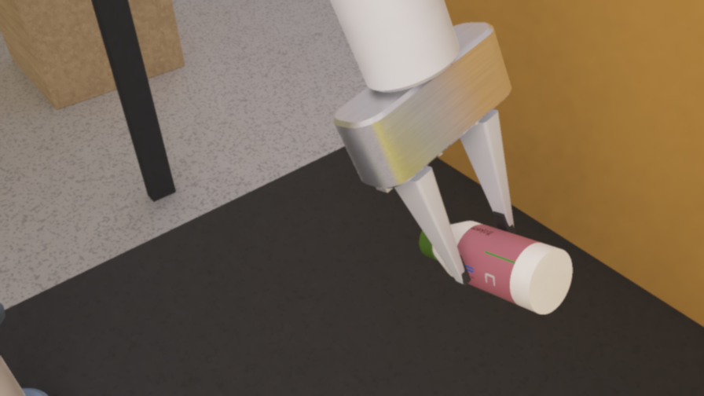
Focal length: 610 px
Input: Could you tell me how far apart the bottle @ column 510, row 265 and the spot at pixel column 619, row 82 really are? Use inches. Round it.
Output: Approximately 15 inches
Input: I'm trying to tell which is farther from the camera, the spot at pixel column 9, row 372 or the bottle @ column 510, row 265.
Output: The spot at pixel column 9, row 372
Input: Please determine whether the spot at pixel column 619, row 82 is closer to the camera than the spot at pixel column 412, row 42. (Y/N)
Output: N
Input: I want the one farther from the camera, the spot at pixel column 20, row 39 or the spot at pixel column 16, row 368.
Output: The spot at pixel column 20, row 39
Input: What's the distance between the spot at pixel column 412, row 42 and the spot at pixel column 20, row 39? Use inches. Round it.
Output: Approximately 94 inches
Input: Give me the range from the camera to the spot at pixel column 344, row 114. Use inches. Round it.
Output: Approximately 14 inches
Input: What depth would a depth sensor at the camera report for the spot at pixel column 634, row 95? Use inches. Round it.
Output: Approximately 26 inches
